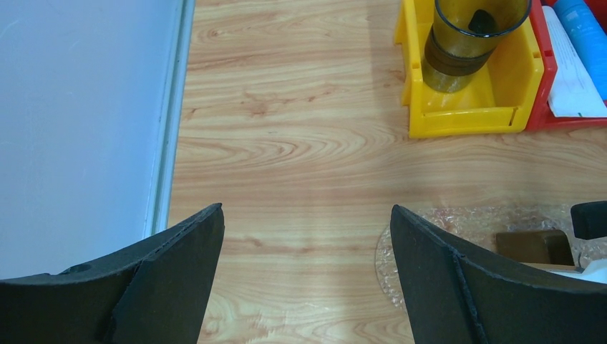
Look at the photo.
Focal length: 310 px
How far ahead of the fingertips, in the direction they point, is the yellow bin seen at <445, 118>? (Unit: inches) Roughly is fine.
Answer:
approx. 7 in
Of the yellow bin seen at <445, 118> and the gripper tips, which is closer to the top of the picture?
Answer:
the yellow bin seen at <445, 118>
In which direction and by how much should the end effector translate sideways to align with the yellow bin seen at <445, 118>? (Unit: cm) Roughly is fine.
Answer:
14 cm right
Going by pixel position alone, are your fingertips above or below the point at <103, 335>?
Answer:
above
